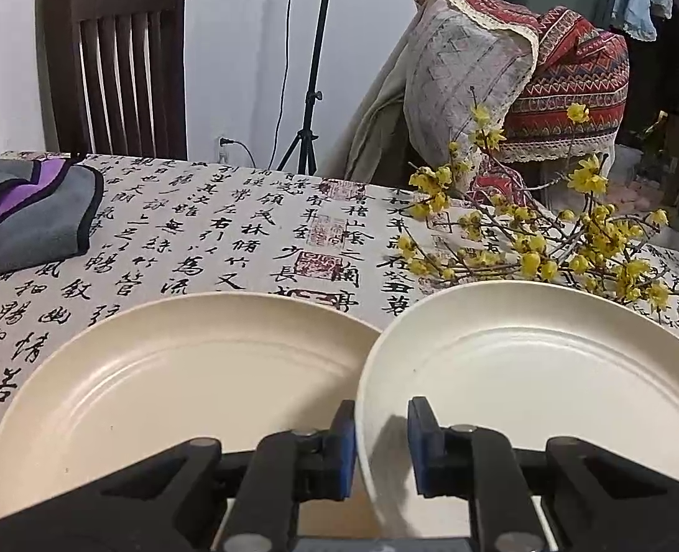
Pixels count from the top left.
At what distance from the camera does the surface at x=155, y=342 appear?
Approx. 21.9 centimeters
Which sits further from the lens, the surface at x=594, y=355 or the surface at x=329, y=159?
The surface at x=329, y=159
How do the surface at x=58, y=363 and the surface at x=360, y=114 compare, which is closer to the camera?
The surface at x=58, y=363
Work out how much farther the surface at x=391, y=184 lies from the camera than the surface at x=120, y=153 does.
Approx. 33.3 centimeters
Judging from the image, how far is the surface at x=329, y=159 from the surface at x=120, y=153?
Approx. 55.7 centimeters
